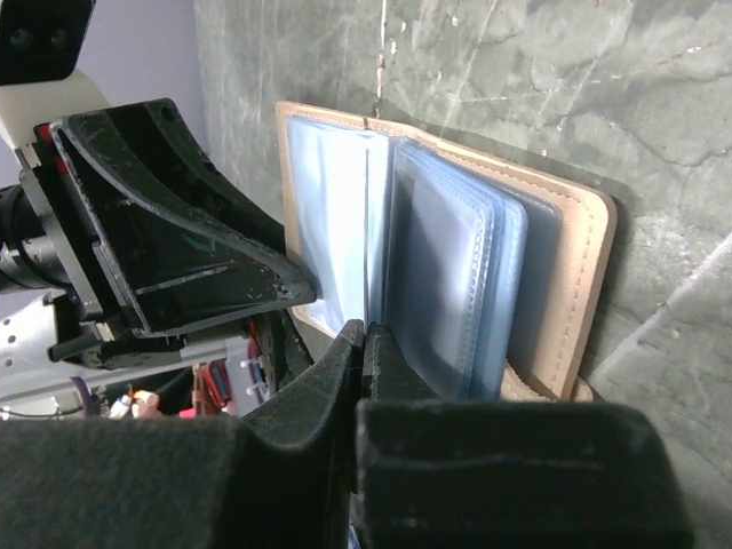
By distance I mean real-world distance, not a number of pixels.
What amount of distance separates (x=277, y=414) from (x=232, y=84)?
1.324ft

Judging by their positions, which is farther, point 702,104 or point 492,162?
point 492,162

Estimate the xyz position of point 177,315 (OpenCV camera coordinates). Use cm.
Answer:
(-8.8, 1.9, 23.6)

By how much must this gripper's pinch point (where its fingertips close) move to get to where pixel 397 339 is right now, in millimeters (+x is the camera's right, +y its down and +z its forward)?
(9, 3, 10)

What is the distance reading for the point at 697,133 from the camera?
0.249ft

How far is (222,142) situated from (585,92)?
0.489m

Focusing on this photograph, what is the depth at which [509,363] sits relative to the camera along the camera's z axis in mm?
120

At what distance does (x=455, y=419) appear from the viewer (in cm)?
3.3

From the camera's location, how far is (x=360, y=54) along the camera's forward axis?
0.185m

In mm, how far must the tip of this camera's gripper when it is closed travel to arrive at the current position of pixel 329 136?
76

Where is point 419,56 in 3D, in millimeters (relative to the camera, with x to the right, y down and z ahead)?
(16, -66, 148)

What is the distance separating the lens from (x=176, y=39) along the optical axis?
58.8cm

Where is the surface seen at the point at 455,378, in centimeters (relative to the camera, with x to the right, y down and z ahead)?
(2.3, 2.6, 12.4)

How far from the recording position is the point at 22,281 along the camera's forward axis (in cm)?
26.0

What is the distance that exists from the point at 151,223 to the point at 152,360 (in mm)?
214

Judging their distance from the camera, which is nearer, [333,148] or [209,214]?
[333,148]

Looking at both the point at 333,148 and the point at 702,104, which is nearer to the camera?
the point at 702,104

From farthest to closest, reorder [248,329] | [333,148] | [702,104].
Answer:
[248,329] → [333,148] → [702,104]

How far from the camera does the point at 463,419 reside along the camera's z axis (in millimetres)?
33

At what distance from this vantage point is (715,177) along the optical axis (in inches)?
2.93

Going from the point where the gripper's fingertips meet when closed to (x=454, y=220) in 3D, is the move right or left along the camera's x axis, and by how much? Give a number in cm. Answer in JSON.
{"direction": "right", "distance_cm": 2.0}

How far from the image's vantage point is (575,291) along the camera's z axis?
9.8cm

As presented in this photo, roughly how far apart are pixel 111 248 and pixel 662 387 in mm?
210

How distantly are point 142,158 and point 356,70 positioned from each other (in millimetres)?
118

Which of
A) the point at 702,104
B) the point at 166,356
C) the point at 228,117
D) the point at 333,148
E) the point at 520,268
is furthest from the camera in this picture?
the point at 228,117

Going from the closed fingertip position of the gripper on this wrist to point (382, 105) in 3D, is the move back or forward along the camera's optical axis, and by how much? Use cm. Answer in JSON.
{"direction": "forward", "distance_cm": 2.6}
